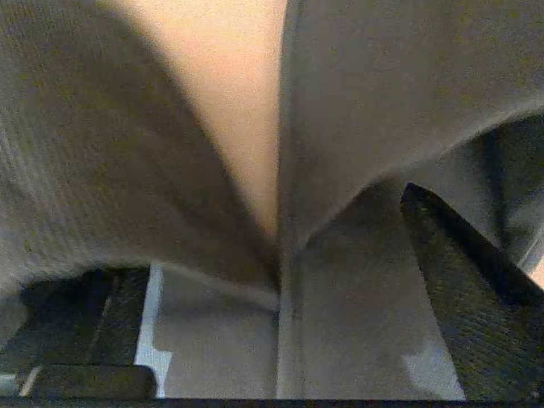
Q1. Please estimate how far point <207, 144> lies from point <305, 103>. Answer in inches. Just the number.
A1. 1.5

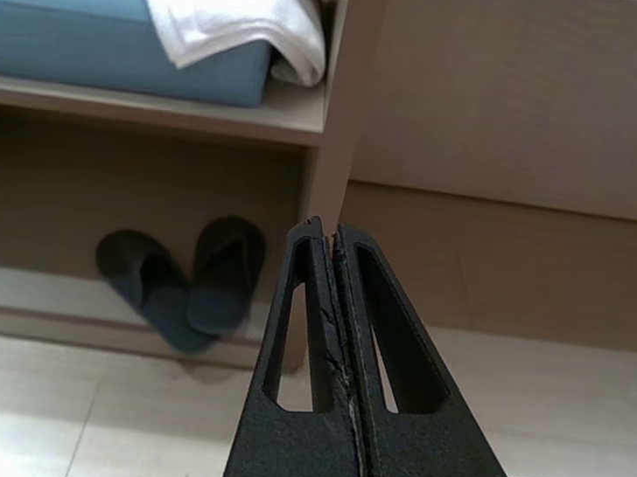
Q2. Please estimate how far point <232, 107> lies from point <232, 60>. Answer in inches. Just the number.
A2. 2.1

